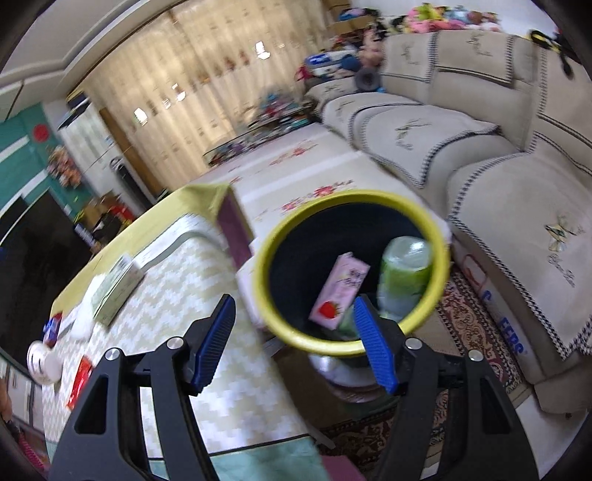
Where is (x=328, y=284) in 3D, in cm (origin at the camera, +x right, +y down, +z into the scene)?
(5.9, 7.2, 38.6)

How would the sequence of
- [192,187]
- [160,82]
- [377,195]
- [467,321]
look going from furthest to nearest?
[160,82]
[467,321]
[192,187]
[377,195]

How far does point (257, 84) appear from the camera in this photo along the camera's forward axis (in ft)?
7.457

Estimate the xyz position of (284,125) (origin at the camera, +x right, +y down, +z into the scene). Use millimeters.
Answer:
(-102, -1307, 2296)

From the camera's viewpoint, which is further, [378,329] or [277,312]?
[277,312]

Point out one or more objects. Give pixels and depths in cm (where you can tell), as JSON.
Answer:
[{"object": "dark TV", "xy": [33, 259]}, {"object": "yellow-rimmed black trash bin", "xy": [437, 237], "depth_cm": 22.8}, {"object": "pink strawberry milk carton", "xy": [340, 296], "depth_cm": 37.7}, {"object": "green plastic bottle", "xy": [405, 274]}, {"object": "patterned rug", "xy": [466, 326], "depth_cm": 66.5}, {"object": "red wrapper", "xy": [80, 381]}]

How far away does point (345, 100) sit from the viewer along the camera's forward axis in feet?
4.710

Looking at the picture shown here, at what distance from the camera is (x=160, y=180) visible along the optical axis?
8.770 feet

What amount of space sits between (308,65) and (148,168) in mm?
2344

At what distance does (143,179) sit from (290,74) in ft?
7.371

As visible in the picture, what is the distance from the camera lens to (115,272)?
0.970 feet

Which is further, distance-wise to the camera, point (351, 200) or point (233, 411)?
point (351, 200)

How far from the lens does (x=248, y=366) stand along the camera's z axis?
0.189 metres

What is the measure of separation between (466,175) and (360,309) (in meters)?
0.770

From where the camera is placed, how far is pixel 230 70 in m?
2.077

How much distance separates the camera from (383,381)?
65 mm

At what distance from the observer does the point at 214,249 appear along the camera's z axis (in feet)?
1.080

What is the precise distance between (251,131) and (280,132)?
1.259 ft
